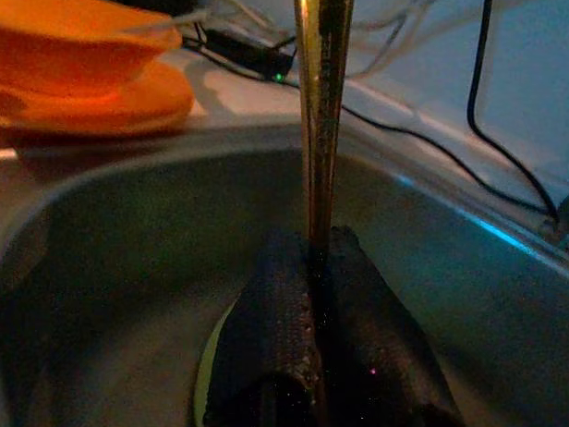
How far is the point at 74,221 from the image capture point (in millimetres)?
221

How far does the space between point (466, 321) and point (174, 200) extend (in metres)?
0.283

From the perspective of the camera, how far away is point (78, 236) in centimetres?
22.6

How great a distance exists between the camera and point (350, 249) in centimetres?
8.4

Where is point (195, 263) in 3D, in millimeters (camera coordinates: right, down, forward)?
(-81, 45, 337)

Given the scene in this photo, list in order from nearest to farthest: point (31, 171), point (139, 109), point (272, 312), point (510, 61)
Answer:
point (272, 312) → point (31, 171) → point (139, 109) → point (510, 61)

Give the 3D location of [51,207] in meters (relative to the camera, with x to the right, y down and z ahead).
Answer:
(-0.130, -0.003, 0.205)

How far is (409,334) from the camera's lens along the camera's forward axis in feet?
0.207

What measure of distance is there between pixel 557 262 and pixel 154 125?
33.5cm

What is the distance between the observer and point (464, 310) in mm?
346

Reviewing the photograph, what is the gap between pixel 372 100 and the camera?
47.0 centimetres

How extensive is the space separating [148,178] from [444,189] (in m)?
0.268

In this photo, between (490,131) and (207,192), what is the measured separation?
305mm

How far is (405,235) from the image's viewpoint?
0.368m

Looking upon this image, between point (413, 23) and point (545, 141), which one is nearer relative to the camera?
point (545, 141)

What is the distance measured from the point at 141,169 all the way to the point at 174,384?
175 mm

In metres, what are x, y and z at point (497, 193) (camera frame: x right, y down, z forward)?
(0.218, -0.020, 0.380)

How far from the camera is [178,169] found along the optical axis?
11.08 inches

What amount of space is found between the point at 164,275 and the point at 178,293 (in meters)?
0.029

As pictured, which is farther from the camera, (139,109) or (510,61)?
(510,61)

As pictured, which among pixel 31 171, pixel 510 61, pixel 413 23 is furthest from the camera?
pixel 413 23

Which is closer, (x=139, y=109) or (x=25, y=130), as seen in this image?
(x=25, y=130)

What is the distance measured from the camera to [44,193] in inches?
8.15
